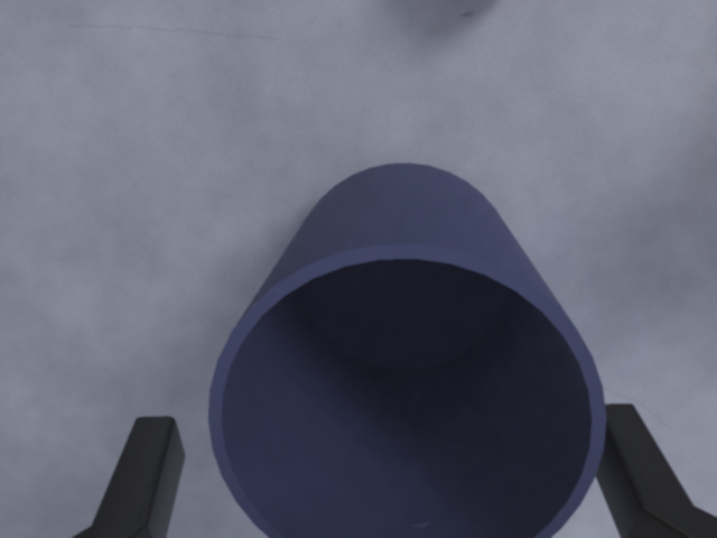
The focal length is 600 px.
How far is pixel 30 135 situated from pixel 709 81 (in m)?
0.25

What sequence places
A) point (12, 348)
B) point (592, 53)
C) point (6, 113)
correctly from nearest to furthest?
1. point (592, 53)
2. point (6, 113)
3. point (12, 348)

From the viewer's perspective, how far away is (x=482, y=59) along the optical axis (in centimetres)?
21.0

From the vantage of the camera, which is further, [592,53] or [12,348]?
[12,348]

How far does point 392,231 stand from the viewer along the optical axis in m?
0.13

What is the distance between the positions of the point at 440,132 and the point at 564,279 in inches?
2.94

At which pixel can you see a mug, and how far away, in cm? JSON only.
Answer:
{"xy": [406, 376], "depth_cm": 24.0}

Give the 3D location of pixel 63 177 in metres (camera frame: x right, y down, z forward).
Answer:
(-0.115, -0.036, 0.234)

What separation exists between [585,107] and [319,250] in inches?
5.23

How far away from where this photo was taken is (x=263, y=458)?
0.508 feet

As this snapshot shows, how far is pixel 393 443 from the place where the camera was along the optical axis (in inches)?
7.74

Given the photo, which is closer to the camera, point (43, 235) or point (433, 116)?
point (433, 116)

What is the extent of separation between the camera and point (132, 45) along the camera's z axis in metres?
0.22

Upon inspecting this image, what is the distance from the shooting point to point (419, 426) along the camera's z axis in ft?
0.67

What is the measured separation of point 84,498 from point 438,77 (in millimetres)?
246

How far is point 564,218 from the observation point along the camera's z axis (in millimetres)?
225

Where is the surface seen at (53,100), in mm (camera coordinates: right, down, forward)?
(-114, -63, 224)

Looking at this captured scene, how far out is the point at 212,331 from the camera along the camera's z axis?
9.84 inches
